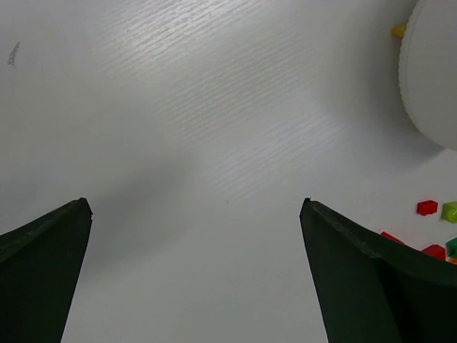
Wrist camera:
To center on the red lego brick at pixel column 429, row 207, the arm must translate right.
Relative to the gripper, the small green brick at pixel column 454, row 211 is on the right.
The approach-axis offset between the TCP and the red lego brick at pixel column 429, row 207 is 9.6 cm.
